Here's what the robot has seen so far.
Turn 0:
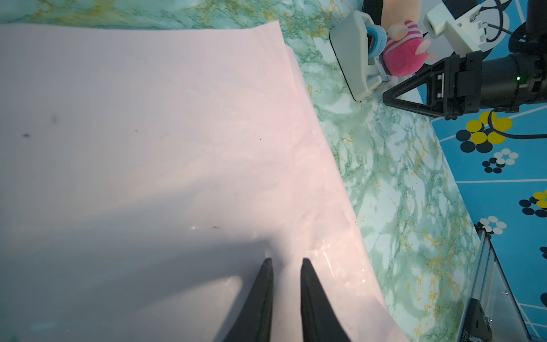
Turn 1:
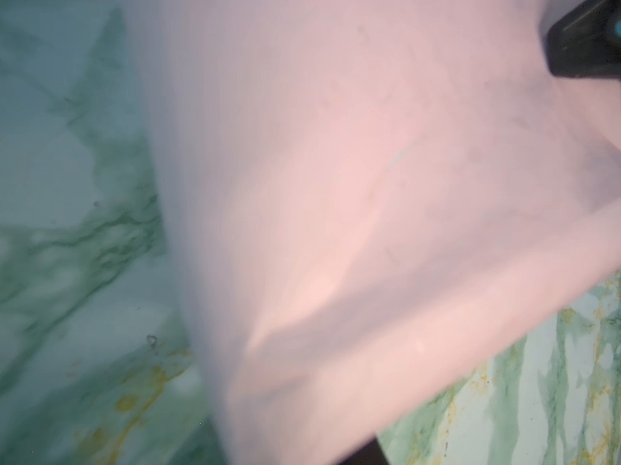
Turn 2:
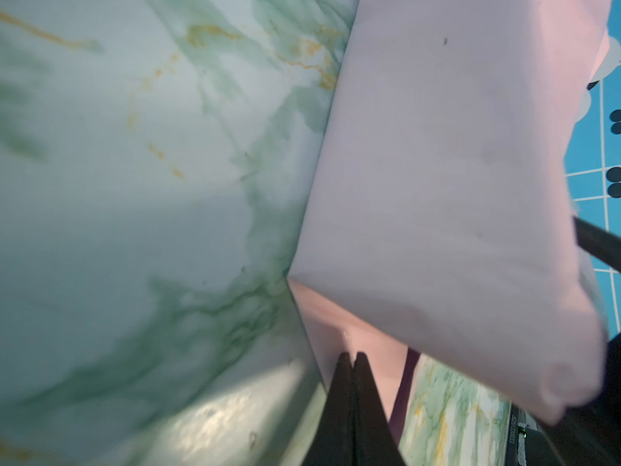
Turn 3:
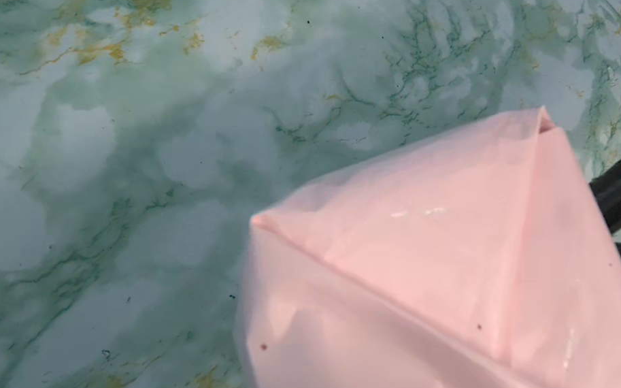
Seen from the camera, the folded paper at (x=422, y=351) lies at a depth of 8.7 cm.
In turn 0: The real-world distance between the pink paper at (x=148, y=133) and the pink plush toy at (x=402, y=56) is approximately 42.1 cm.
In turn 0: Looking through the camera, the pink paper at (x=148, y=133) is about 9.3 cm away.
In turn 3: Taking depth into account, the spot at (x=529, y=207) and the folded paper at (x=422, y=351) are 4.3 cm apart.
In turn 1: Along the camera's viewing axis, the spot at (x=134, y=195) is 9.6 cm out.
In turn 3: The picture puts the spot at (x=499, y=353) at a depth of 8.9 cm.
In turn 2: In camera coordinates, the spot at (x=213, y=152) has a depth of 7.8 cm.
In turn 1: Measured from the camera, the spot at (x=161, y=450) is 9.4 cm away.
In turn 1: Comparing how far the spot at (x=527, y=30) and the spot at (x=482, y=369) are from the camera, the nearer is the spot at (x=527, y=30).
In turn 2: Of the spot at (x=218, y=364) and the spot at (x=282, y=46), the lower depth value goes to the spot at (x=218, y=364).
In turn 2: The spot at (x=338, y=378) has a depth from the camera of 8.0 cm.
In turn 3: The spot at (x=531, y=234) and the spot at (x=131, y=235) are 16.6 cm apart.
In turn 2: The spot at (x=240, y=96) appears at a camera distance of 8.4 cm.
